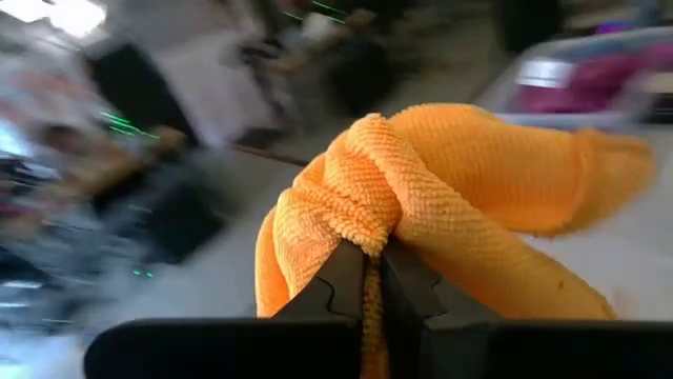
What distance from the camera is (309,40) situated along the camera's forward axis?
11.685ft

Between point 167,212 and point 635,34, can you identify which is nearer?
point 635,34

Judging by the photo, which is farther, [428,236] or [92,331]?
[92,331]

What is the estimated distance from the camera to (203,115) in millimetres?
3688

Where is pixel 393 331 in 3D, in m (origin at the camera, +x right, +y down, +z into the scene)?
(0.012, 0.031, 0.076)

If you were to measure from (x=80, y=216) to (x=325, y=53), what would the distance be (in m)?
2.646

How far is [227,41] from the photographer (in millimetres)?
3577

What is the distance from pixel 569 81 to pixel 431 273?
528mm

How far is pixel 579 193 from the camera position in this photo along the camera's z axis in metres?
0.129

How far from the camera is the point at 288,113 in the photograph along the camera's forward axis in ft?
12.486

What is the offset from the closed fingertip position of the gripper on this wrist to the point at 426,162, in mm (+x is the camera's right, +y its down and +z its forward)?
(20, -29, 10)

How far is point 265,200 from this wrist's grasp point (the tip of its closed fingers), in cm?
288.2

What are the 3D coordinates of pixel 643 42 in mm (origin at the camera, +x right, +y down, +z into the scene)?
(454, -223, 503)

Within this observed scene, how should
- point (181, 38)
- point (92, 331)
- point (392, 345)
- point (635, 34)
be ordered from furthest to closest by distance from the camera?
point (181, 38), point (92, 331), point (635, 34), point (392, 345)

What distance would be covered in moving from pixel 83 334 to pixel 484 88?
3638 mm

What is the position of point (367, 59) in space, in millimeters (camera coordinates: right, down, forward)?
(280, -1298, 3327)

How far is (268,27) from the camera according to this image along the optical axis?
141.32 inches

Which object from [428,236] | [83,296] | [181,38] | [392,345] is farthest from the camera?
[181,38]

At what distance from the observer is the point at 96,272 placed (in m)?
2.804

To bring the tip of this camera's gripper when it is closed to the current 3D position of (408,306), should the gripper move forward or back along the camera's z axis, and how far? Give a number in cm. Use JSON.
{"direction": "back", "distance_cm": 4.4}

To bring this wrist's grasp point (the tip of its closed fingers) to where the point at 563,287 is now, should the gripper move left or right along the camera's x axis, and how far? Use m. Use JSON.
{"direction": "right", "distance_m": 0.063}

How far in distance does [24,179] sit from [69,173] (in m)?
0.265

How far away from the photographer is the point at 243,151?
411.5 centimetres

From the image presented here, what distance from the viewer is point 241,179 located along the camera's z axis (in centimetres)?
349.8

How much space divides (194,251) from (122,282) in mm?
676

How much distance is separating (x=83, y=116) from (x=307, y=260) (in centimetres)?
366.1
